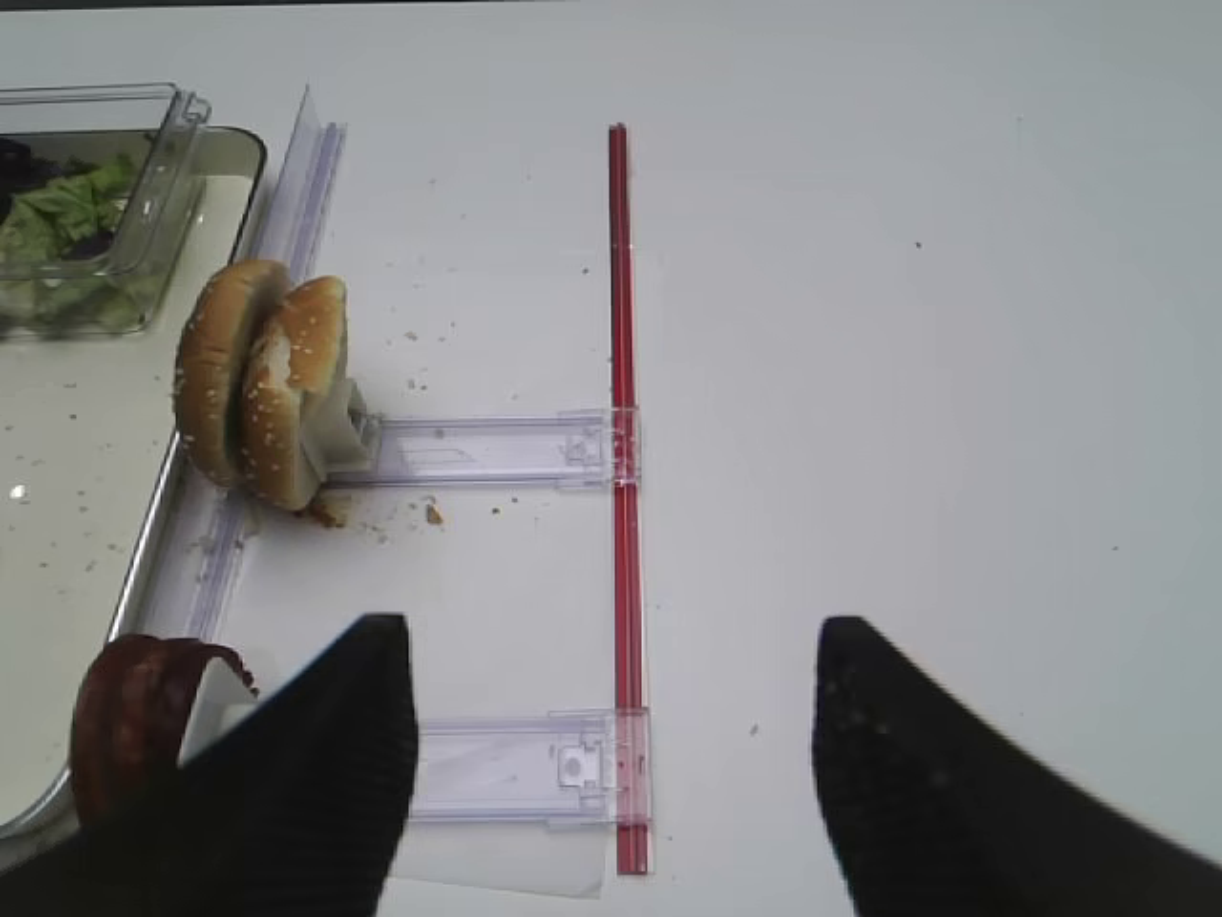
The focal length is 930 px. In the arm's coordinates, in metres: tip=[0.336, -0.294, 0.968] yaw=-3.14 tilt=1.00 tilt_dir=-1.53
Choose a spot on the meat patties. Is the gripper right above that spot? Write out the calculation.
Meat patties: pixel (136, 707)
Going straight down, the gripper lands: below the picture
Offset right in the picture ≈ -0.148 m
Offset up in the picture ≈ 0.051 m
Picture right, in the arm's axes = (cos(yaw), sin(yaw)) = (cos(-3.14), sin(-3.14)) = (-1.000, -0.002)
Picture up, in the arm's axes = (-sin(yaw), cos(yaw)) = (0.002, -1.000)
Move = offset right · picture right + offset up · picture up = -0.148 · (-1.000, -0.002) + 0.051 · (0.002, -1.000) = (0.148, -0.051) m
Goal = tip + move = (0.336, -0.294) + (0.148, -0.051) = (0.484, -0.345) m
Length of the move = √(0.148² + (-0.051)²) = 0.157 m
Lined up (within 0.02 m)? 0.157 ≥ 0.02, so no
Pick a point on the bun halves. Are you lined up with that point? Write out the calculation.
Bun halves: pixel (260, 383)
Going straight down, the gripper lands: below the picture
Offset right in the picture ≈ -0.132 m
Offset up in the picture ≈ 0.162 m
Picture right, in the arm's axes = (cos(yaw), sin(yaw)) = (cos(-3.14), sin(-3.14)) = (-1.000, -0.002)
Picture up, in the arm's axes = (-sin(yaw), cos(yaw)) = (0.002, -1.000)
Move = offset right · picture right + offset up · picture up = -0.132 · (-1.000, -0.002) + 0.162 · (0.002, -1.000) = (0.132, -0.162) m
Goal = tip + move = (0.336, -0.294) + (0.132, -0.162) = (0.468, -0.456) m
Length of the move = √(0.132² + (-0.162)²) = 0.209 m
Lined up (within 0.02 m)? 0.209 ≥ 0.02, so no
